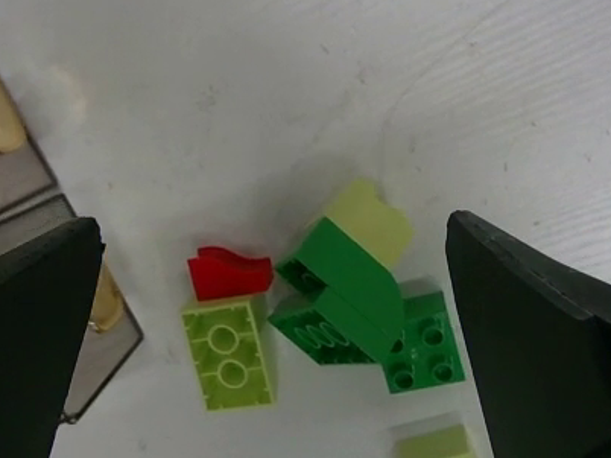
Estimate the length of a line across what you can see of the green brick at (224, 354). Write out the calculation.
Real size ~ 3.0 cm
Edges: (194, 359), (261, 349)
Size in pixels = sqrt((261 - 194)**2 + (359 - 349)**2) = 68 px
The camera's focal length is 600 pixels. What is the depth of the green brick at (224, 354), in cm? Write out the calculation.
Depth = focal length * real size / size in pixels = 600 * 3.0 / 68 = 26.5 cm
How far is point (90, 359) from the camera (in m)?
0.245
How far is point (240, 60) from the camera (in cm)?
25.2
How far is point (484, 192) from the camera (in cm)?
24.7
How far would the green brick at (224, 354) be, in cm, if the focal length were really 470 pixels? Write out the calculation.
Depth = focal length * real size / size in pixels = 470 * 3.0 / 68 = 20.7 cm
